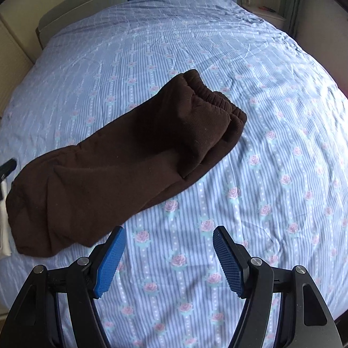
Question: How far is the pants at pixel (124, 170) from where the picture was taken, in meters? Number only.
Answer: 0.242

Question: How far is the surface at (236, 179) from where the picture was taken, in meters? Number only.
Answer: 0.259

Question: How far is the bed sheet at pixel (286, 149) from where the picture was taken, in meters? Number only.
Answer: 0.262

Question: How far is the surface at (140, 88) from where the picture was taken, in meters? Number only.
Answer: 0.345

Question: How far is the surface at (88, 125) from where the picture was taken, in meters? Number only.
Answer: 0.331

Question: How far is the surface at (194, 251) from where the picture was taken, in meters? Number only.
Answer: 0.234

